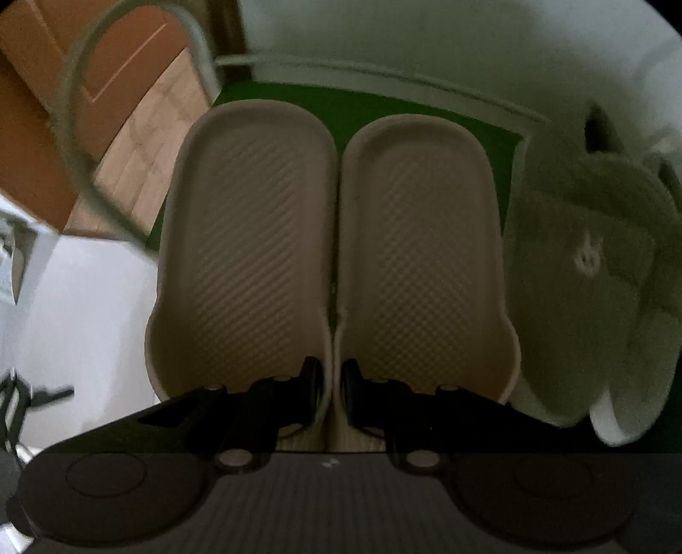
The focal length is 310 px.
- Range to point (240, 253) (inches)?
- 5.0in
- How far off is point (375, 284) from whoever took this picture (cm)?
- 13.0cm
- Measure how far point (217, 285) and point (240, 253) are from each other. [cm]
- 1.7cm
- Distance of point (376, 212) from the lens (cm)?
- 13.0cm
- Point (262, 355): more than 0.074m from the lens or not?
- Yes
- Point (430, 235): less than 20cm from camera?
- Yes
